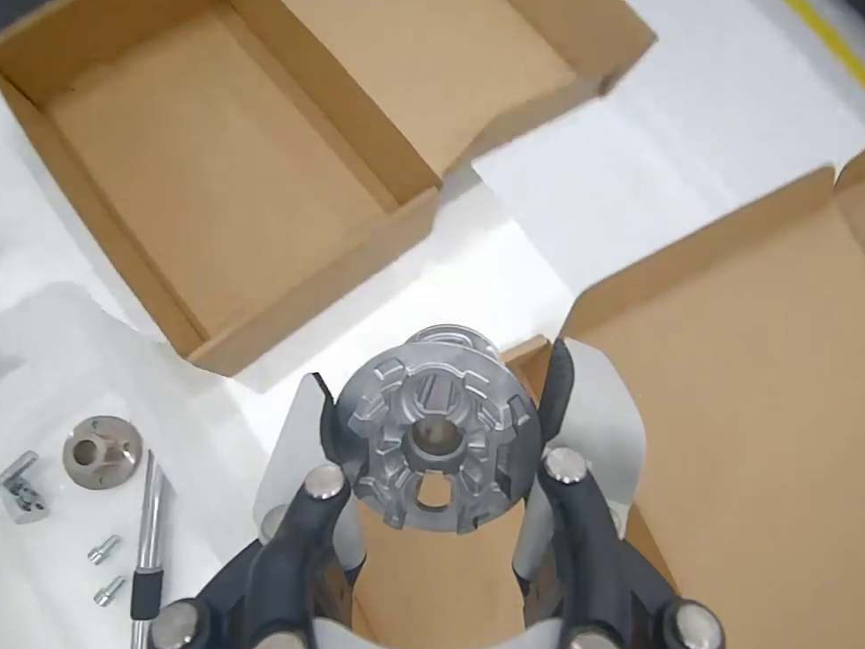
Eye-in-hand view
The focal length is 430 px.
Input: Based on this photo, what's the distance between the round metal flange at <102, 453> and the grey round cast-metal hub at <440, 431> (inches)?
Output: 13 inches.
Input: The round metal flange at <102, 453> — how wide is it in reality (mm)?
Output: 53 millimetres.
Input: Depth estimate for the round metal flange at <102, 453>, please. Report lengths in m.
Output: 0.30 metres.
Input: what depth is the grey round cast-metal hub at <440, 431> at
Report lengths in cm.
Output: 11 centimetres.
